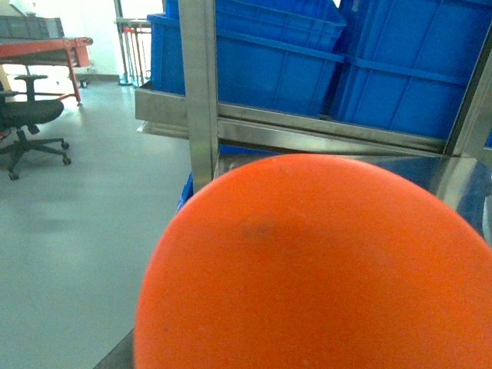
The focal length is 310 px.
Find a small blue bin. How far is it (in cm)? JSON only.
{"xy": [378, 95], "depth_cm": 75.5}
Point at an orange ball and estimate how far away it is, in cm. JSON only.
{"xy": [306, 260], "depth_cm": 6.5}
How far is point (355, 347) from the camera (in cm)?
5.8
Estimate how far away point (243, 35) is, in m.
0.72
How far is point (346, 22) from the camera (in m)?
0.79
